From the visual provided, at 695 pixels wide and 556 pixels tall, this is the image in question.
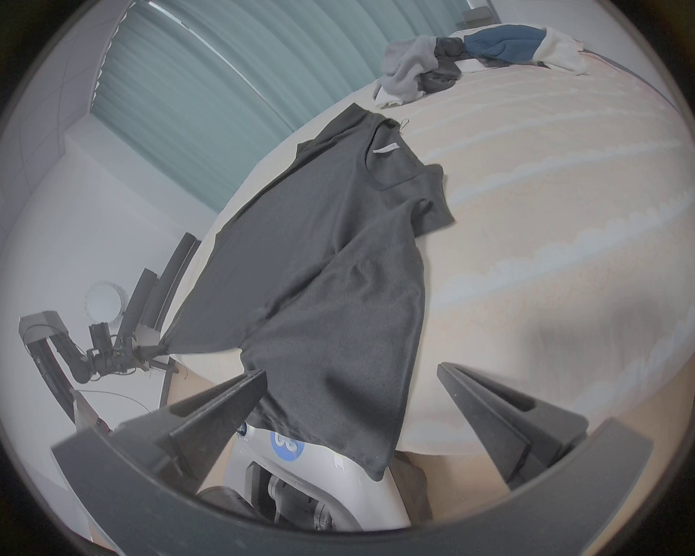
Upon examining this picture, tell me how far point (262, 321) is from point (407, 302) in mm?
144

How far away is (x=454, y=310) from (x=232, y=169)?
2.347 metres

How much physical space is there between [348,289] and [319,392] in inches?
2.88

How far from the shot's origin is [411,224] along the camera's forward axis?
127 millimetres

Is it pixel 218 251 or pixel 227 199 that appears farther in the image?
pixel 227 199

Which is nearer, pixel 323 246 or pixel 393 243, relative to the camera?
pixel 393 243

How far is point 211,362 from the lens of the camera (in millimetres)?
217

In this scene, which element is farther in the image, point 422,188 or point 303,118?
point 303,118

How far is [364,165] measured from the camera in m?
0.212

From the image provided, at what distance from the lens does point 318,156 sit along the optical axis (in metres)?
0.331

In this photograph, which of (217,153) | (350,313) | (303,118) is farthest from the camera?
(217,153)

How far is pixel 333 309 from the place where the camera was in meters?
0.130

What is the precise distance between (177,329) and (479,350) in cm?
60.2

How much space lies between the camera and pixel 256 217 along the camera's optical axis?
0.367 meters

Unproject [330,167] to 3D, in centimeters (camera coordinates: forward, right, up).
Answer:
(27.4, -2.7, 17.8)

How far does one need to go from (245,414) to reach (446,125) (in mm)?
326

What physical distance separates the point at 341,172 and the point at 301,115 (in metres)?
1.517

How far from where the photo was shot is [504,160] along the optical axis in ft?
0.367

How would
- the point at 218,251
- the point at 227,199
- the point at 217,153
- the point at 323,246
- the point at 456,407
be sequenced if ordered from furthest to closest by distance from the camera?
1. the point at 227,199
2. the point at 217,153
3. the point at 218,251
4. the point at 323,246
5. the point at 456,407

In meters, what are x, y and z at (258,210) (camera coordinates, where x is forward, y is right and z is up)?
(0.385, -0.199, 0.154)

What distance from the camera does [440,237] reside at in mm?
119

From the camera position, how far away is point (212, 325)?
0.251m

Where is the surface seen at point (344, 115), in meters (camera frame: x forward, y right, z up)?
(0.310, -0.005, 0.334)
